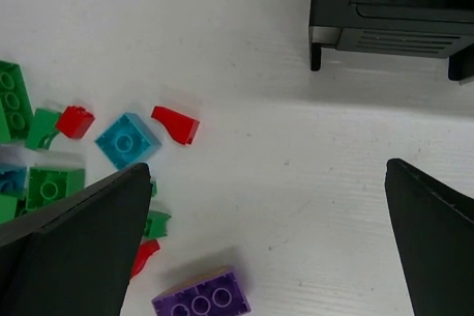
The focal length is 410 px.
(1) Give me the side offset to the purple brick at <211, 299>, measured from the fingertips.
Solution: From here, 4.4 cm left.
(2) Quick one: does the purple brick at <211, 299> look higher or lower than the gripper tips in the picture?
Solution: In the picture, the purple brick at <211, 299> appears lower than the gripper tips.
